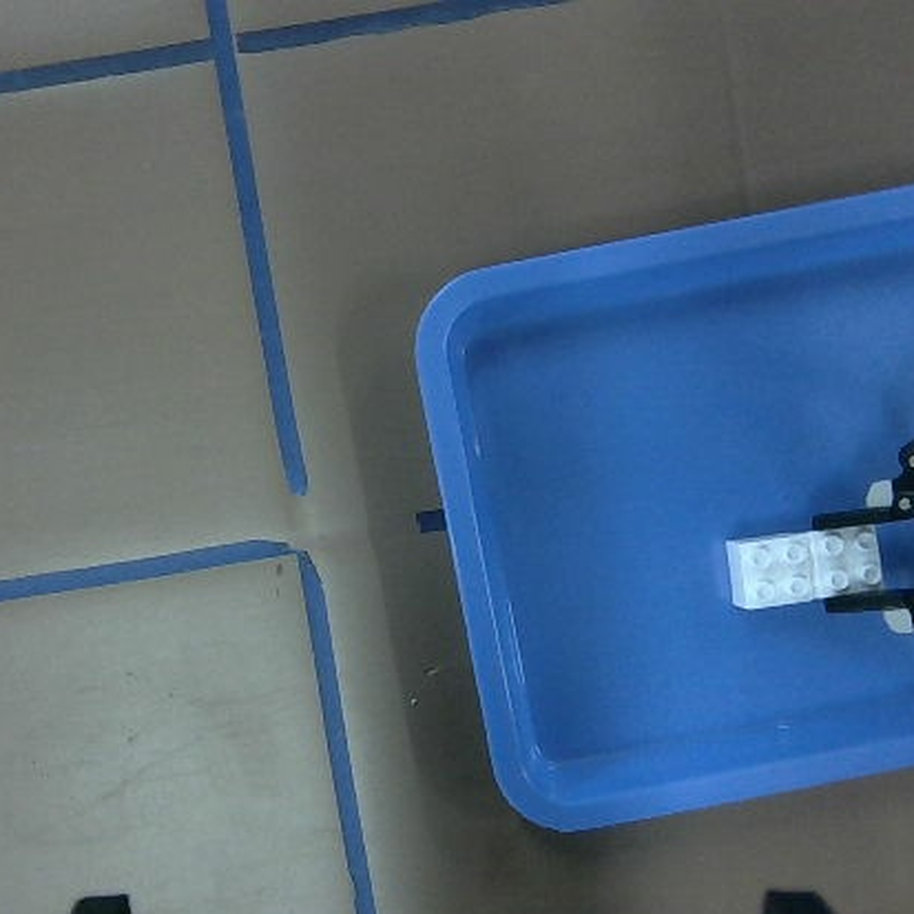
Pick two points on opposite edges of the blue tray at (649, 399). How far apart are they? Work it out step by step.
Physical span ≈ 26.8 cm
Edges: (736, 219), (843, 778)
Apparent span = √((843 − 736)² + (778 − 219)²) = 569 px
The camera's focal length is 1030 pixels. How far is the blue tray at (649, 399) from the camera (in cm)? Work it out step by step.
Distance = focal length × physical span / apparent span = 1030 × 26.8 / 569 = 48.5 cm
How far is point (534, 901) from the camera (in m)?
0.522
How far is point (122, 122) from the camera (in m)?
0.496
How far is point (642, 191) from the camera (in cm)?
50.0
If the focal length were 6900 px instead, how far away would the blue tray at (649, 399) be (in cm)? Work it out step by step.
Distance = focal length × physical span / apparent span = 6900 × 26.8 / 569 = 325.0 cm
